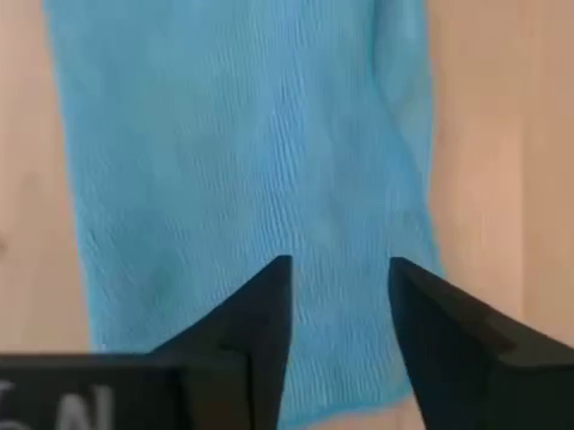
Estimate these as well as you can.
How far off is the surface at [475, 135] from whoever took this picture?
Approximately 15.2cm

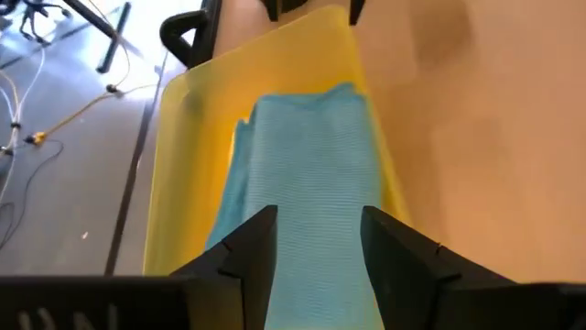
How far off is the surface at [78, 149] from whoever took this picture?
Approximately 202.6cm

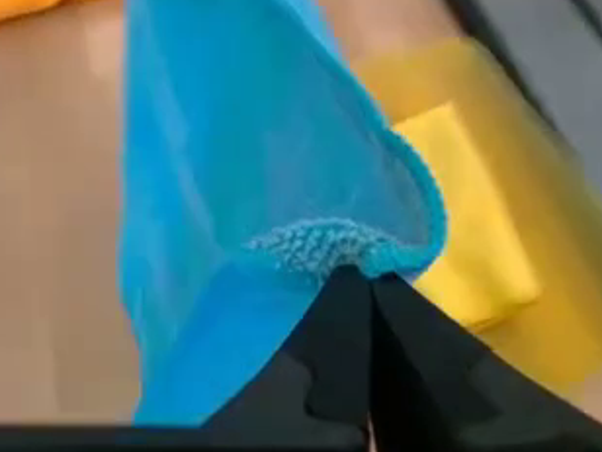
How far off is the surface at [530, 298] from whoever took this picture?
Approximately 40.8cm

